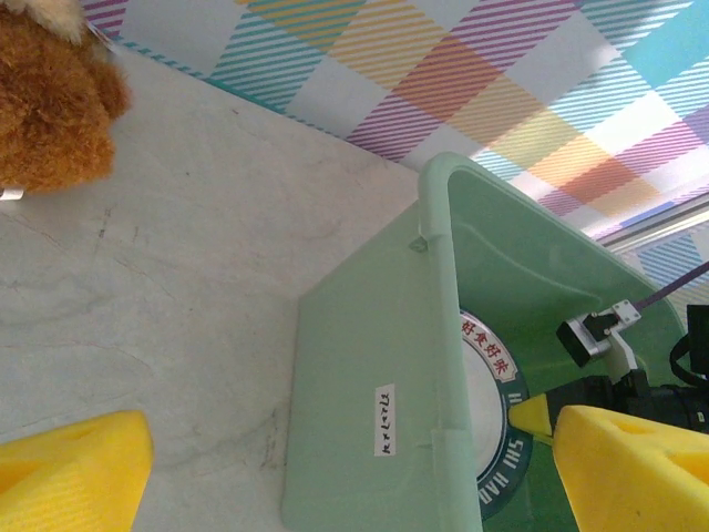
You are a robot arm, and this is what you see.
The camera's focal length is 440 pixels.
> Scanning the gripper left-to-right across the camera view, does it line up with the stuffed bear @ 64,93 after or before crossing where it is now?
before
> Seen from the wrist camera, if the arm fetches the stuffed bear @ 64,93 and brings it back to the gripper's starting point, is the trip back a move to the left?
no
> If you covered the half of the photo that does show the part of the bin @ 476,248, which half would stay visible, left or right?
left
